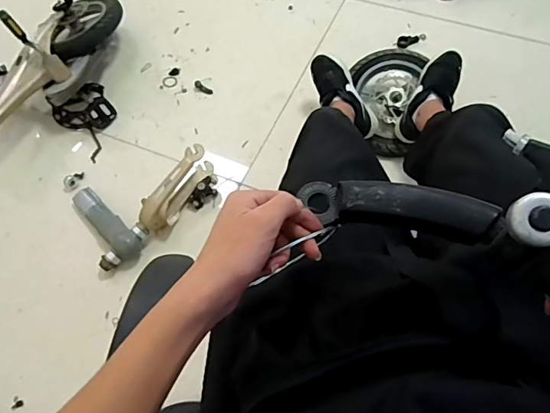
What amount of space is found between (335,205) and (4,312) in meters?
0.99

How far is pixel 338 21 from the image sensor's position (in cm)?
142.8

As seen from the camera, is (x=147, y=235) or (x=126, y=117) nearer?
(x=147, y=235)

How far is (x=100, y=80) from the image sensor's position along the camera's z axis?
4.506 feet

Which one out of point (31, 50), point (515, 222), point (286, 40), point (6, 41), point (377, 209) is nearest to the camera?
point (515, 222)

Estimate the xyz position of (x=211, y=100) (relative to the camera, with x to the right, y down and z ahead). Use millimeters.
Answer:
(-186, -312, 1317)

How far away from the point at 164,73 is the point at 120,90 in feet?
0.46

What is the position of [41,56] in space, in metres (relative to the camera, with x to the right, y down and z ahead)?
(-0.624, -0.401, 1.208)

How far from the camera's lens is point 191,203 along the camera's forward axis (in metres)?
1.14

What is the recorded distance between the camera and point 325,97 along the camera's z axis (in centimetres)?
109.7

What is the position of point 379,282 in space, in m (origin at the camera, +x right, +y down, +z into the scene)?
(0.102, 0.074, 0.432)

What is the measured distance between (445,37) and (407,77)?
0.29 m

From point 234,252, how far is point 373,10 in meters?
1.34

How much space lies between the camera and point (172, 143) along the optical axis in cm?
125.0

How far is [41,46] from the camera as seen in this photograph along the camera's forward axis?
1.20m

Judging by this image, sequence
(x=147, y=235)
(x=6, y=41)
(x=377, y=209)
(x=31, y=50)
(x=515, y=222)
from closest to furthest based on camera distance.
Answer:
(x=515, y=222)
(x=377, y=209)
(x=147, y=235)
(x=31, y=50)
(x=6, y=41)

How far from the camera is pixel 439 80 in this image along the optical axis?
107.1 cm

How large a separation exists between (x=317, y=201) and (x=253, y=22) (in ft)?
3.95

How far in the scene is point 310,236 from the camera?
37.7 centimetres

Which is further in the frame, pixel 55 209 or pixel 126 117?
pixel 126 117

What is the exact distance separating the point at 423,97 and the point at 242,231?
0.89m

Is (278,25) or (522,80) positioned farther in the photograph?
(278,25)

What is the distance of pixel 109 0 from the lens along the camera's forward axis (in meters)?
1.39
